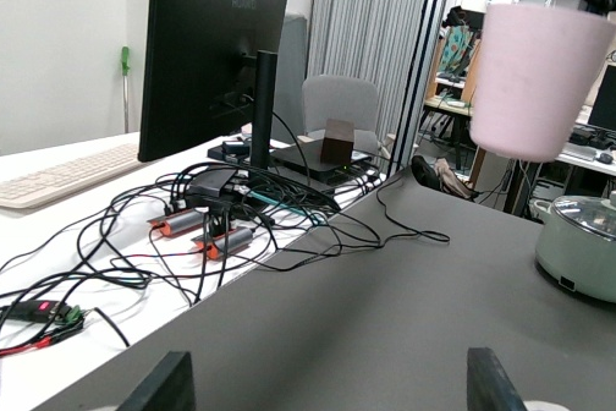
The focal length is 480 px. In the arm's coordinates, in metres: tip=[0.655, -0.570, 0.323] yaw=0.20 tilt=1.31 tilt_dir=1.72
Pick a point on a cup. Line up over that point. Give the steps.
Cup: pixel (542, 54)
Spot straight below the gripper: below the image
Error right in the image ≈ 0.124 m
Error up in the image ≈ 0.222 m
Image right, in the arm's axes = (cos(yaw), sin(yaw)) = (cos(0.20), sin(0.20)) = (0.980, 0.199)
Image up, in the arm's axes = (-sin(yaw), cos(yaw)) = (-0.199, 0.980)
Move = error right × image right + error up × image up = 0.124 × (0.980, 0.199) + 0.222 × (-0.199, 0.980) = (0.077, 0.242) m
Target = tip + move = (0.655, -0.570) + (0.077, 0.242) = (0.732, -0.328) m
Distance to move = √(0.077² + 0.242²) = 0.254 m
Lined up already (within 0.02 m)? 0.254 ≥ 0.02, so no
